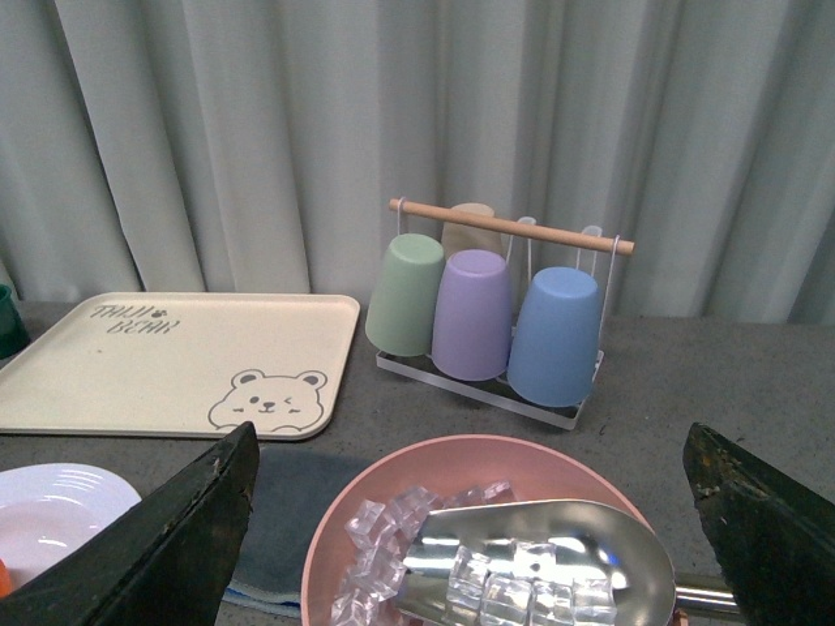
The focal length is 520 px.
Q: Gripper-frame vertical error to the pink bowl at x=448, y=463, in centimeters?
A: In the gripper frame, the vertical correction needed to align with the pink bowl at x=448, y=463 is 19.9 centimeters down.
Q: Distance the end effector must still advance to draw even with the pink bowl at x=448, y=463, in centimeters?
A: Depth-wise, along the approach, the pink bowl at x=448, y=463 lies in front of the fingers by 18.8 centimeters.
